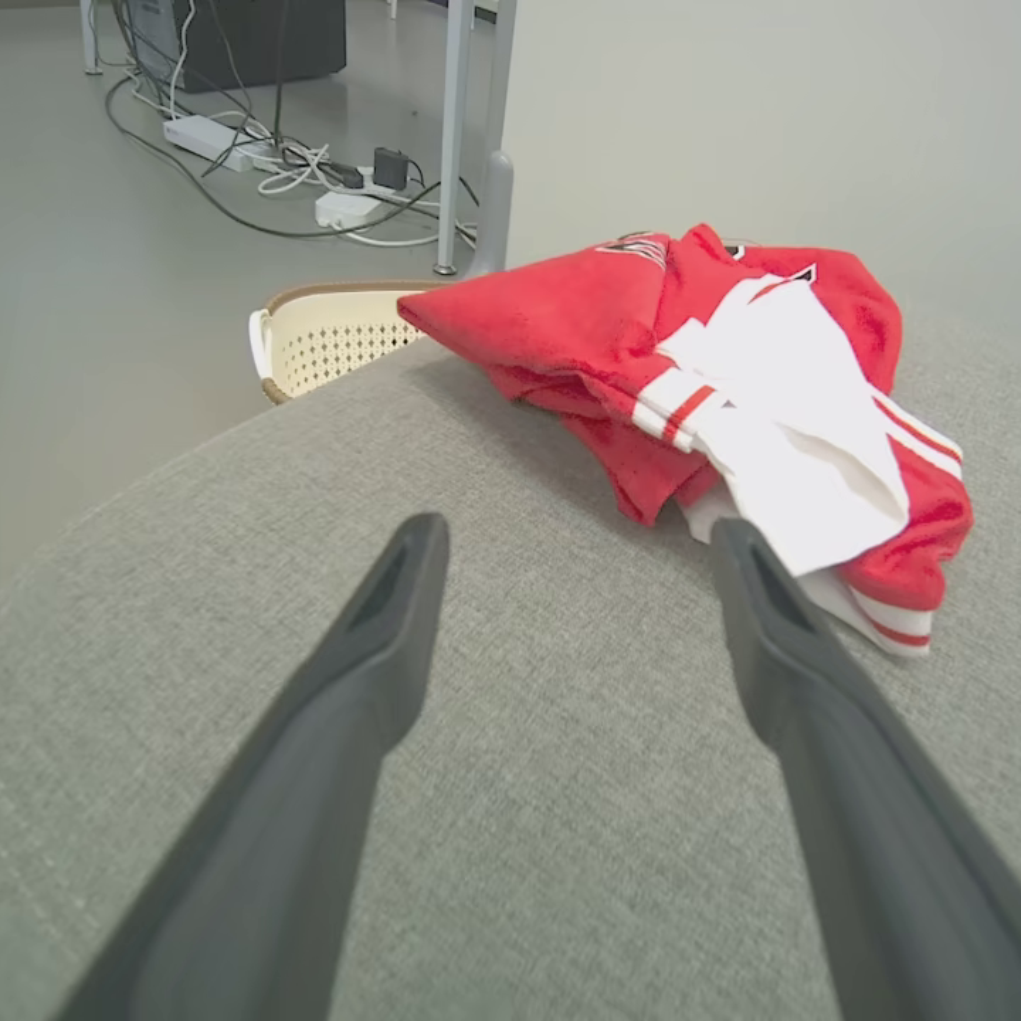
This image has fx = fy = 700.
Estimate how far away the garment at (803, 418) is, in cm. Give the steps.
True size ≈ 16.6 cm
Edge pixels: (515, 269), (968, 503)
Apparent size = sqrt((968 - 515)^2 + (503 - 269)^2) = 510 px
Distance = focal length * true size / apparent size = 700 * 16.6 / 510 = 22.8 cm
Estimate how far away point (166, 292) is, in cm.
104.0
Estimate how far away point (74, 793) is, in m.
0.153
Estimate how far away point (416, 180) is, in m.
1.409
